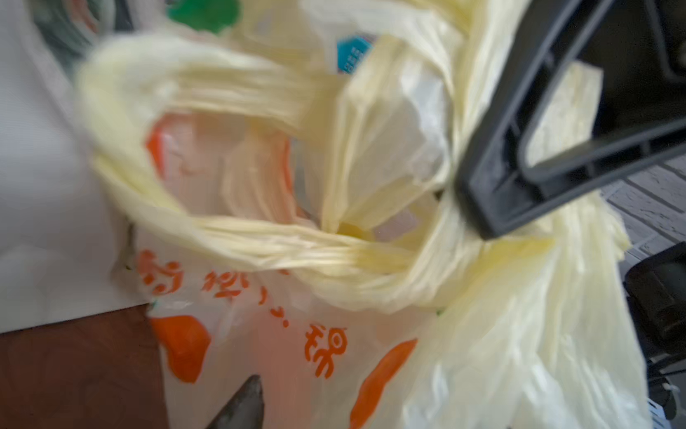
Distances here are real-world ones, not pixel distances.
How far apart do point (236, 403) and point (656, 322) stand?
406 mm

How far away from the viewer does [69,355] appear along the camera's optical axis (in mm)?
205

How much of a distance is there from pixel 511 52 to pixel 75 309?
0.298 meters

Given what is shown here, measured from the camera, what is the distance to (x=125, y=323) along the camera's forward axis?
227mm

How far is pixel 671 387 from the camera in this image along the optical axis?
1.021 feet

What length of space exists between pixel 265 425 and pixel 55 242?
0.164 metres

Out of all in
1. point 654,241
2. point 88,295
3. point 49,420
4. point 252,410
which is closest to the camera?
point 252,410

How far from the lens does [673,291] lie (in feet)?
0.846

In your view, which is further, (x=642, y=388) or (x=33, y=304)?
(x=33, y=304)

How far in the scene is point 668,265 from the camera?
10.27 inches

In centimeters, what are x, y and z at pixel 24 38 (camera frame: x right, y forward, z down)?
(-11.2, 10.6, -5.8)

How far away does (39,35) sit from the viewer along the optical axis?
118 mm

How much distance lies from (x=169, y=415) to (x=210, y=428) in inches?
6.23

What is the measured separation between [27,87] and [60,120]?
14mm

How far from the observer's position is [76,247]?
0.598ft

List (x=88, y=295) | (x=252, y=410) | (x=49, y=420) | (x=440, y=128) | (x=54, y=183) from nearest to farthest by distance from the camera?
(x=440, y=128)
(x=252, y=410)
(x=54, y=183)
(x=49, y=420)
(x=88, y=295)

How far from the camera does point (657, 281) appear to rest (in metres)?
0.262

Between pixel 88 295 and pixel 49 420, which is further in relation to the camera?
pixel 88 295

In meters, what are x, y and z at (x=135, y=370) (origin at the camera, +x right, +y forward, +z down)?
(-0.152, 0.208, 0.108)

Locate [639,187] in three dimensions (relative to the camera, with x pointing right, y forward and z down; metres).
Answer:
(0.560, 0.499, -0.048)

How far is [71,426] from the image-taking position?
0.595ft

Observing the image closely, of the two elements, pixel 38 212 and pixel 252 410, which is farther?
pixel 38 212
